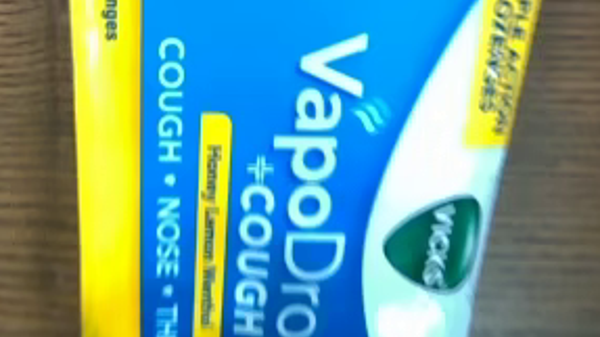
The distance from the camera to the lozenge box near (285, 189) comes out to 12.4 cm.
The depth of the spot at pixel (341, 325) is 13.6 cm.
From the lens, the spot at pixel (241, 103) is about 11.8 cm away.
The depth offset of the spot at pixel (563, 283) relative to the spot at pixel (440, 158) is 5.0 cm.
Comparing how far the spot at pixel (86, 178) and the spot at pixel (550, 126) are from the camera, the nearer is the spot at pixel (86, 178).
The spot at pixel (214, 197) has a depth from the camera of 12.2 cm.
distance from the lozenge box near (285, 189) to the spot at pixel (341, 325) is roughly 3.2 cm
